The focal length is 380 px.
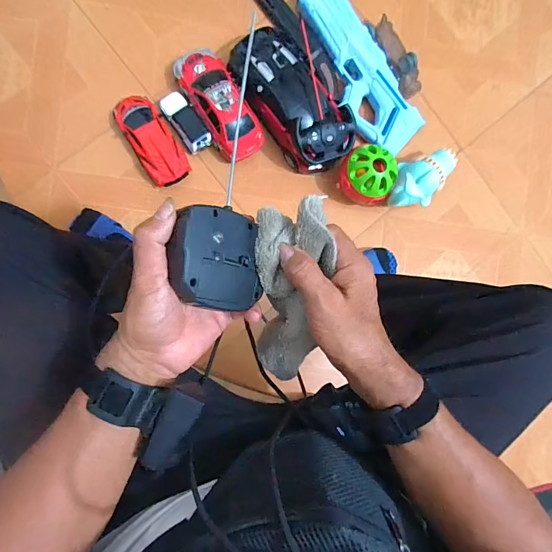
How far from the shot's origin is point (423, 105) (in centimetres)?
91.0

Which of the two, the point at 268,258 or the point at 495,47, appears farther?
the point at 495,47

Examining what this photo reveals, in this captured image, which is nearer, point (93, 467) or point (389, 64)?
point (93, 467)

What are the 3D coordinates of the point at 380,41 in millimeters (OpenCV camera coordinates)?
(225, -505, 861)

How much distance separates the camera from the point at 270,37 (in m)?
0.785

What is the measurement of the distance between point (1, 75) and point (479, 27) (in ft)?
3.425

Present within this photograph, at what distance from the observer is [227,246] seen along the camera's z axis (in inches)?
11.93

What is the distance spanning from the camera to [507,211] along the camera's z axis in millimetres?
921

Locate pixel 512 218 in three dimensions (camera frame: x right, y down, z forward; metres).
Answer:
(0.554, -0.132, 0.921)

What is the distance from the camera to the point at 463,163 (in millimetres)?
901

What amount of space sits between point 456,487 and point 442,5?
102.8cm

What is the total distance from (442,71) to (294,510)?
0.972 m

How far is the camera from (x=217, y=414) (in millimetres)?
379

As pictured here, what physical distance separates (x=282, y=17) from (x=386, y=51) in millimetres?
233

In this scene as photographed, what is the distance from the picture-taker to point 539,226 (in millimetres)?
927

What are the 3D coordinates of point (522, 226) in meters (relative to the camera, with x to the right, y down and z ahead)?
(0.577, -0.114, 0.921)

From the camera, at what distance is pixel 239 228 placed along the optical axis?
12.47 inches

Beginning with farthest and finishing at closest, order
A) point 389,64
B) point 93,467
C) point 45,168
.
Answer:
1. point 389,64
2. point 45,168
3. point 93,467

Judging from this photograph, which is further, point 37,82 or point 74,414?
point 37,82

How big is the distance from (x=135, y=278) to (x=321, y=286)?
0.466 feet

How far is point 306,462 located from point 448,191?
2.489 ft

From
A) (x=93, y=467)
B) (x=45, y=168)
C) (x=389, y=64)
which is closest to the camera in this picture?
(x=93, y=467)

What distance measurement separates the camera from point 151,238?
27.5cm
